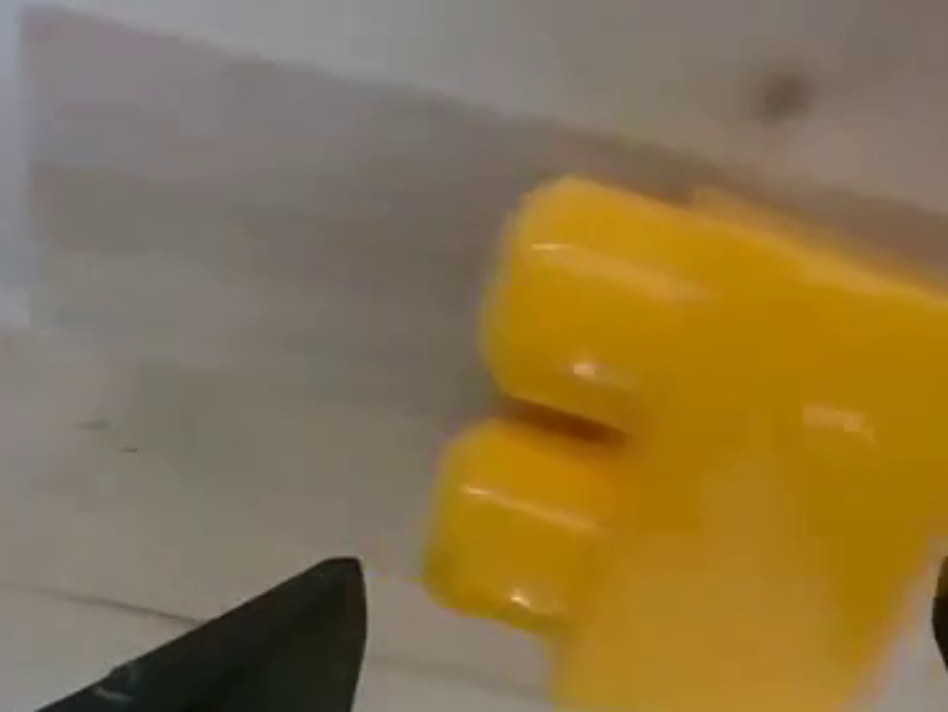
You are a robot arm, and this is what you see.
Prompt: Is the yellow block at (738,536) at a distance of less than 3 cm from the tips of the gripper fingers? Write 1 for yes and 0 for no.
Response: 1

